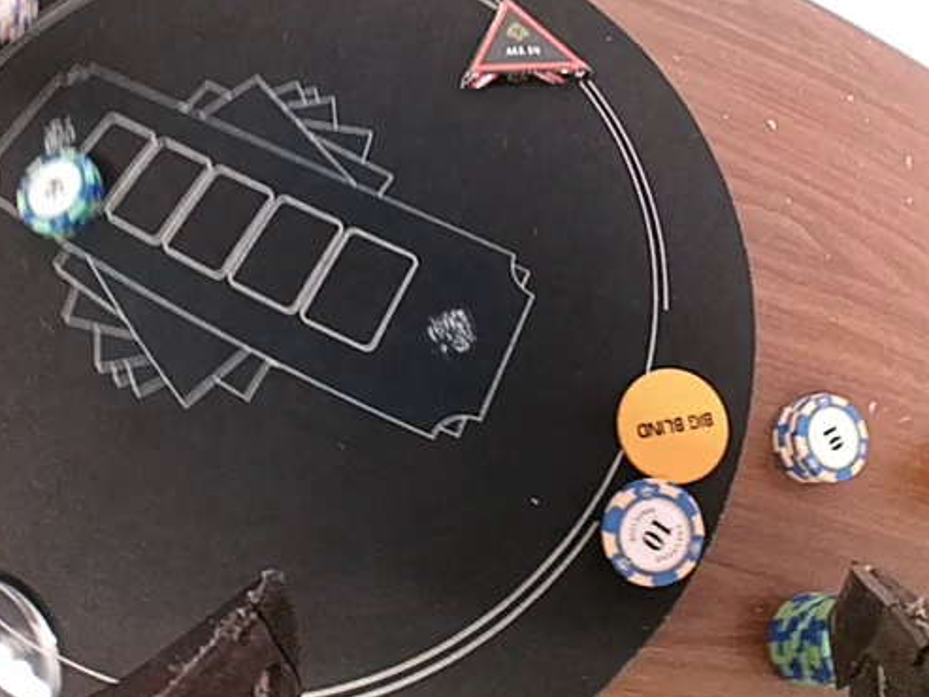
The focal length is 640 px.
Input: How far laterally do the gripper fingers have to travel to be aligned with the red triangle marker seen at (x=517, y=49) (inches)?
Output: Left: 1 inch
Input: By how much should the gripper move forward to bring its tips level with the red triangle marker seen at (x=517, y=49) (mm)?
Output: 273 millimeters
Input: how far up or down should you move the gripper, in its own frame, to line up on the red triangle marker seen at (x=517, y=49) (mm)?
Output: Up: 69 millimeters
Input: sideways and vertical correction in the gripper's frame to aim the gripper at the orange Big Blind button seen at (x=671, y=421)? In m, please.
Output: Right: 0.04 meters; down: 0.07 meters
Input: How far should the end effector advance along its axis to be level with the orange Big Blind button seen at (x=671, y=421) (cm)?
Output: 15 centimeters
